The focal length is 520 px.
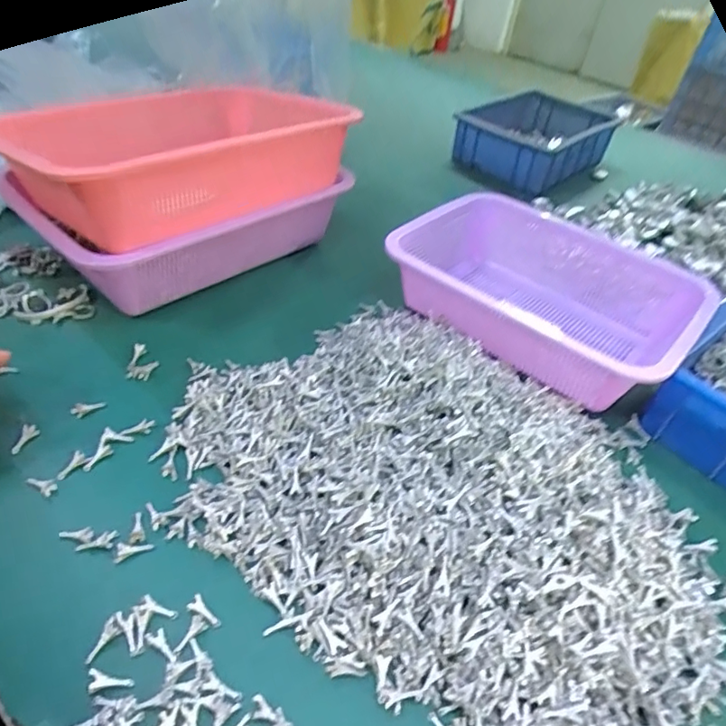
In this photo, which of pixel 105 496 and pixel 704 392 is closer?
pixel 105 496

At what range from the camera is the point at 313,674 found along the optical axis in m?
0.279

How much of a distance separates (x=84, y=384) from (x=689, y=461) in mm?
482

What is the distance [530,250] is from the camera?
0.611m

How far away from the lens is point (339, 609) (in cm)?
29.6

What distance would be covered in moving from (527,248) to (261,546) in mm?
458

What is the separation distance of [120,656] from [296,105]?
614 millimetres

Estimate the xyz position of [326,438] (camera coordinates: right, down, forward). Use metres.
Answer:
(-0.026, 0.053, 0.366)

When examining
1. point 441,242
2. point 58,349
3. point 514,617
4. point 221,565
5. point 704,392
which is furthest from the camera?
point 441,242

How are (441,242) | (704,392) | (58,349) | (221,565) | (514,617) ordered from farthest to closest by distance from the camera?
(441,242) → (58,349) → (704,392) → (221,565) → (514,617)

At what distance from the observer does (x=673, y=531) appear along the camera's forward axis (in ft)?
1.184

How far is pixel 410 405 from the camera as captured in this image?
370mm

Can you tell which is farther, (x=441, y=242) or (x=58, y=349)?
(x=441, y=242)

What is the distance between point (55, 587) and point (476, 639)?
239 mm

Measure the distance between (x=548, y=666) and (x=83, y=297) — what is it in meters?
0.465

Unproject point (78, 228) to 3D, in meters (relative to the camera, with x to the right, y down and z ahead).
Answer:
(-0.248, -0.117, 0.452)

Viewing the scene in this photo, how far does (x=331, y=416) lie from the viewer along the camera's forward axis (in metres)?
0.383

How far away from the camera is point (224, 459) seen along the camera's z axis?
1.203 feet

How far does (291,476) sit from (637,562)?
0.217m

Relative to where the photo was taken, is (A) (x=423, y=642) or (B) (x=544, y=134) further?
(B) (x=544, y=134)

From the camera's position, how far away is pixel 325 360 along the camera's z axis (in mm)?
425

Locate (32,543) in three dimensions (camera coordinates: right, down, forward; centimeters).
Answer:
(-20.0, 10.9, 31.5)

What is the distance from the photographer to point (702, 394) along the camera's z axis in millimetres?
392
